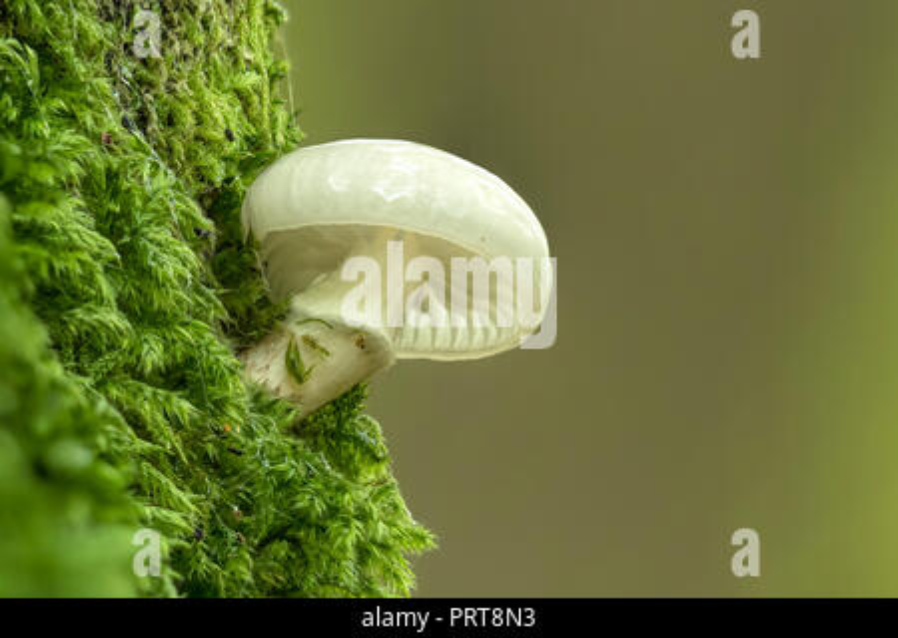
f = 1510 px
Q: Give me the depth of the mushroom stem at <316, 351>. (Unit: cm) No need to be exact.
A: 19 centimetres
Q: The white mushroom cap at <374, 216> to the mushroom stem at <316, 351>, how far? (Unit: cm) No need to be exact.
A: 2 centimetres
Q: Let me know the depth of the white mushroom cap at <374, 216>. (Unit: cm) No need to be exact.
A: 19 centimetres
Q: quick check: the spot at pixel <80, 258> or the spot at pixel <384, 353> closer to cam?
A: the spot at pixel <80, 258>
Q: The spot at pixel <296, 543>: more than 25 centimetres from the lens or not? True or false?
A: false
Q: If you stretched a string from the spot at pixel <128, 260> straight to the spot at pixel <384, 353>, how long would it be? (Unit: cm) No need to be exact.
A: 4 centimetres
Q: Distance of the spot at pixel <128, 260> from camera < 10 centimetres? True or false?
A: false
